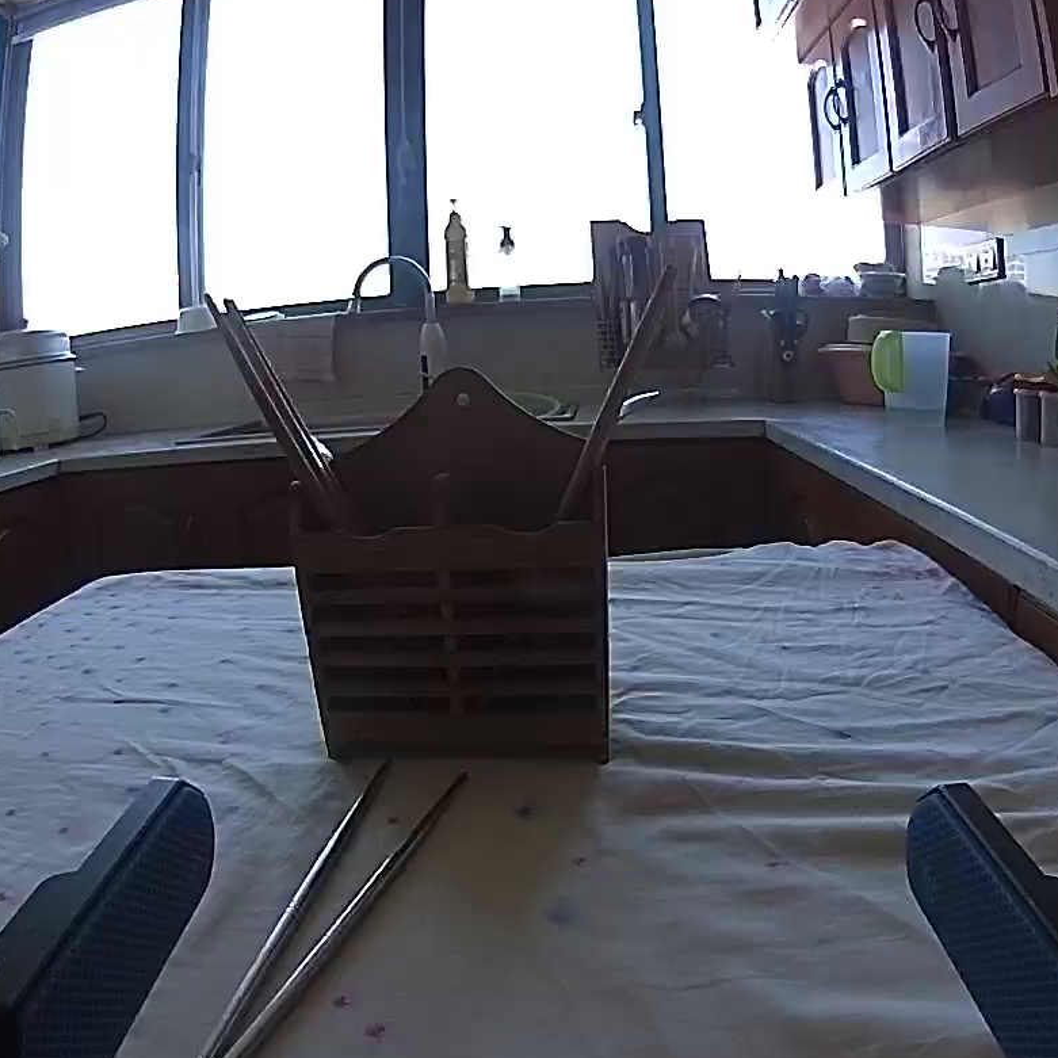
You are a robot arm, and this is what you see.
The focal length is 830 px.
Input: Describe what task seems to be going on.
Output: It looks like chopsticks are being picked up from the table and put into the slatted holder.
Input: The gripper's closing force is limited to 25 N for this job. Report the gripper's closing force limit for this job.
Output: 25 N
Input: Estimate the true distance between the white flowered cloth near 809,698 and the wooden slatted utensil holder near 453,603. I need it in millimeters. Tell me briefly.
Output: Close to 192 millimeters.
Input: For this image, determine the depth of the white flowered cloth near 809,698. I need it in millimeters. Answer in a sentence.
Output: I'd estimate 411 millimeters.
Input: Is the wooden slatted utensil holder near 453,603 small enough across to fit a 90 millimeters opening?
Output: nope
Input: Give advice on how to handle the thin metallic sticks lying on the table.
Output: Grip them gently but firmly near the middle, since they are thin and could roll or slip.
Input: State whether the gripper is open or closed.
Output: The gripper is open, with its two fingers spread wide apart.
